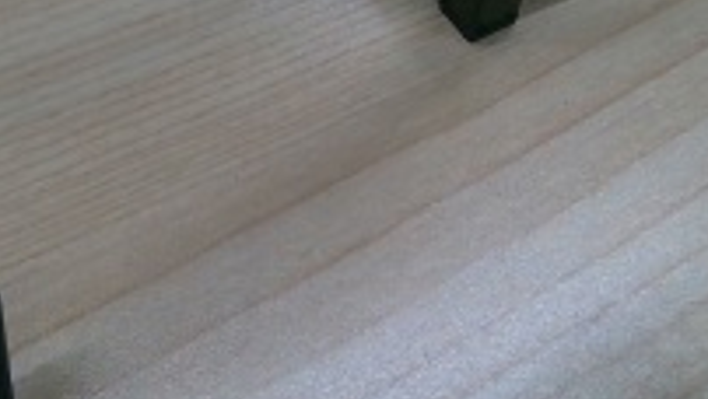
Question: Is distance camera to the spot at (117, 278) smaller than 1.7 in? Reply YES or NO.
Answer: NO

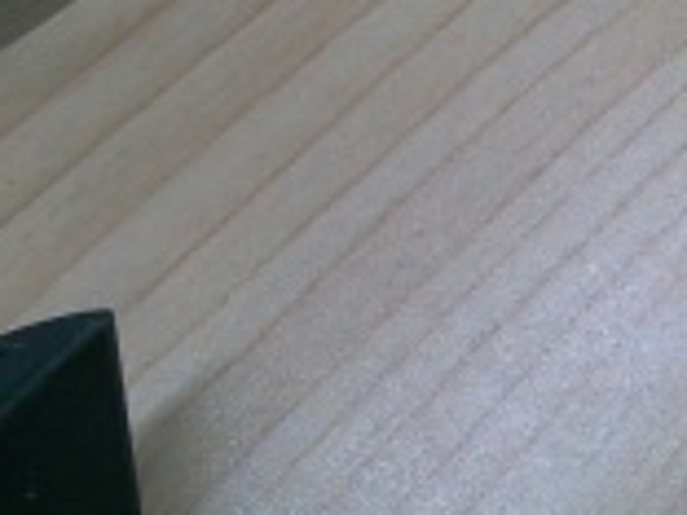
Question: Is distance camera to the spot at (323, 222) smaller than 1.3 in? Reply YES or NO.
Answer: NO

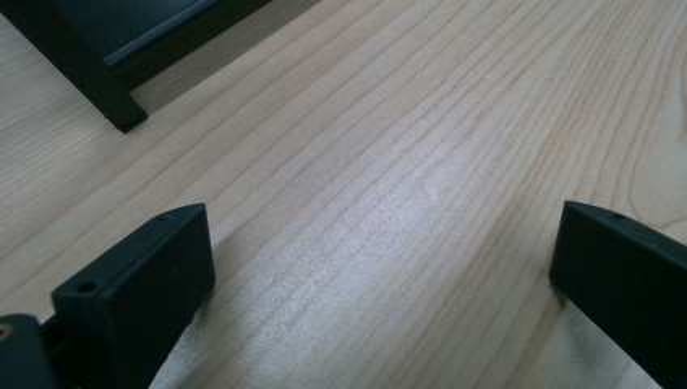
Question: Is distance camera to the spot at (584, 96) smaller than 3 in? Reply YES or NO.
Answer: NO

